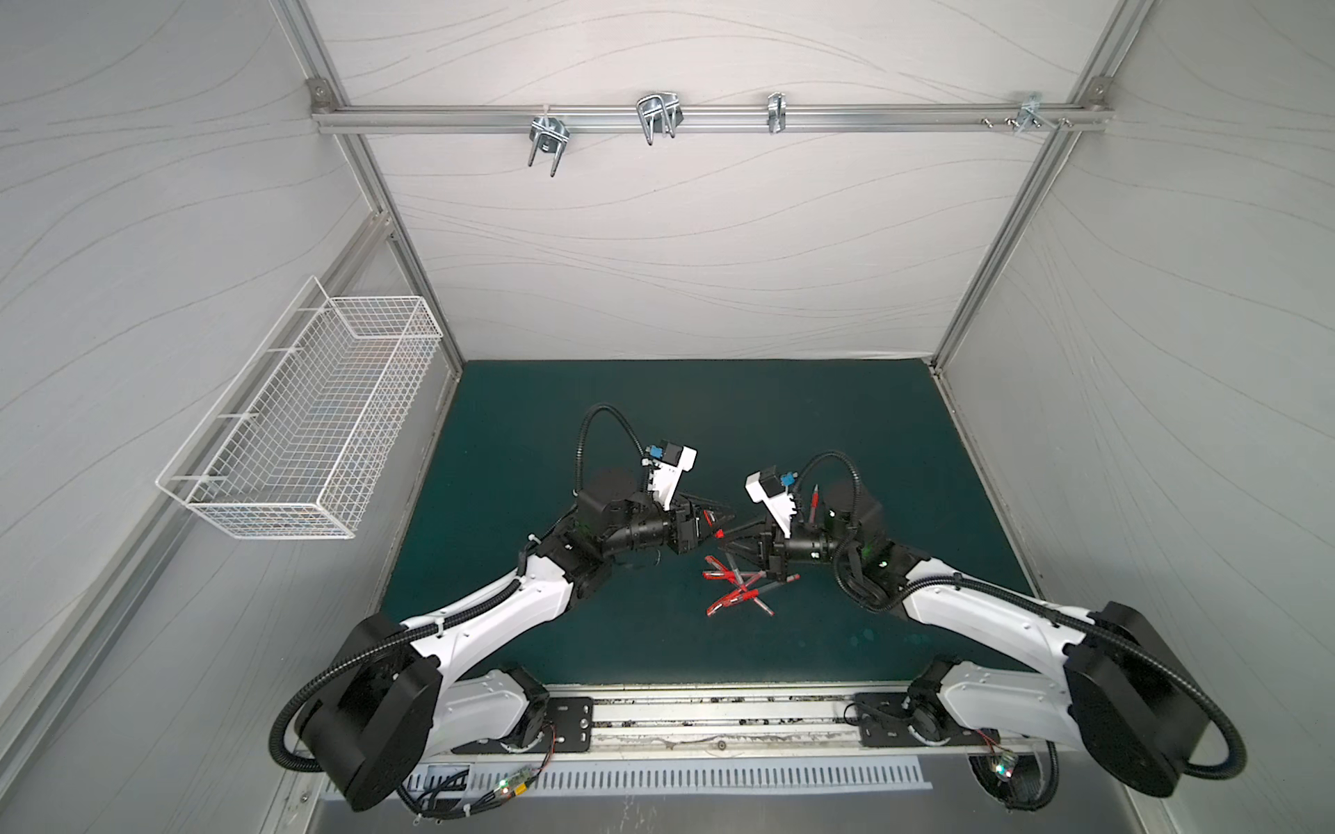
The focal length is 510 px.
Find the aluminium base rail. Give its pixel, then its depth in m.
(644, 725), 0.763 m
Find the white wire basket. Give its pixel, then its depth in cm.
(295, 447), 69.0 cm
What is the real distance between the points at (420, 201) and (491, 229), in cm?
13.0
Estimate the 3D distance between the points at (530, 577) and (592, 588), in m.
0.09
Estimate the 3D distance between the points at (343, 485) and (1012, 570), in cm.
106.5
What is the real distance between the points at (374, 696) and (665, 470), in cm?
39.2
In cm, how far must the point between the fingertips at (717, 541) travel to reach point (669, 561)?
8.4
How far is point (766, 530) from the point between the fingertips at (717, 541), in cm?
8.4
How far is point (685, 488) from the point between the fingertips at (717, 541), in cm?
11.3
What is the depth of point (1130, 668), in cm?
47.3
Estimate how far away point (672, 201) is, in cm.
94.9
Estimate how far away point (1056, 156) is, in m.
0.88
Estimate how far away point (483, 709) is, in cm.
56.5
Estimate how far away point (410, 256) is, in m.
1.01
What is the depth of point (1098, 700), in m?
0.42
